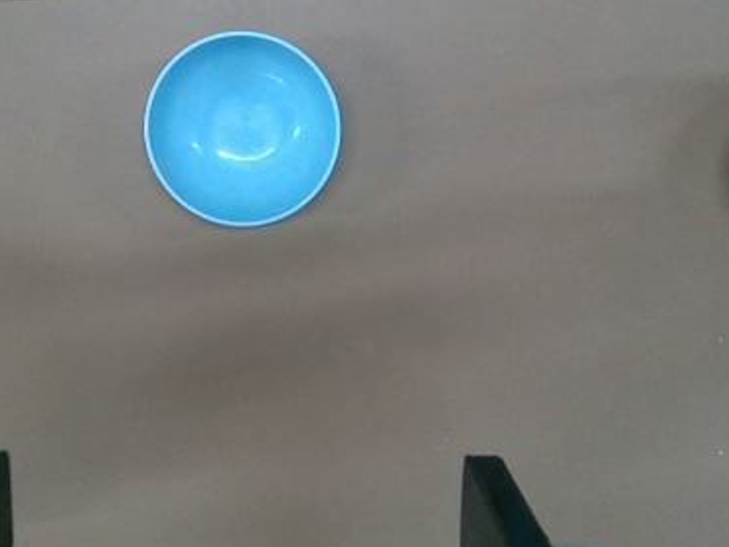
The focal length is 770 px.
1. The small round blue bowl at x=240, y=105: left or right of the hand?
Left, as far as I can tell.
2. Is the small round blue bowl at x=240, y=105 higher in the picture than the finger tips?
Yes.
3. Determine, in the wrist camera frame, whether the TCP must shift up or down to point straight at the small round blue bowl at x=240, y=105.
Up, in its own frame.
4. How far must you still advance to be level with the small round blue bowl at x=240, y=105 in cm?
Looks like 40.7cm.
